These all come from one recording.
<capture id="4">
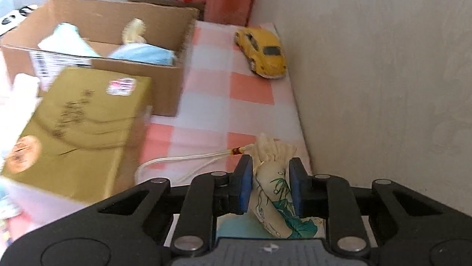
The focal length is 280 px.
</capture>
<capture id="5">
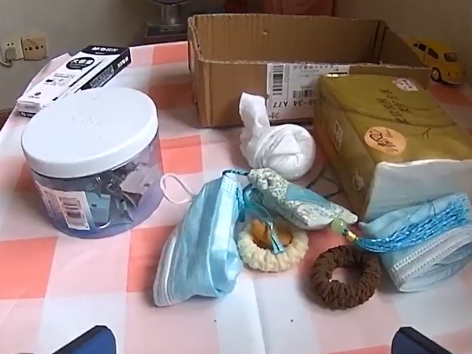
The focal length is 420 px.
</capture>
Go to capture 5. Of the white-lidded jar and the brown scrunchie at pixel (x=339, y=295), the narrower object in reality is the brown scrunchie.
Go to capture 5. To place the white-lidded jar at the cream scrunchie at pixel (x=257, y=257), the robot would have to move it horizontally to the right in the image.
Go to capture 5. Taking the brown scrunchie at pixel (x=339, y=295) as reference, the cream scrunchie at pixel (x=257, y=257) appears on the left side in the photo.
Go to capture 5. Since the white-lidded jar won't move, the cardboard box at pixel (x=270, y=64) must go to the left in the image to meet it.
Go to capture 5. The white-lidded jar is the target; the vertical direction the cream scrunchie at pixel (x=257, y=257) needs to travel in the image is up.
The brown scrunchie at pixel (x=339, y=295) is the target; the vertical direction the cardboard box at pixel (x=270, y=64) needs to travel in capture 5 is down.
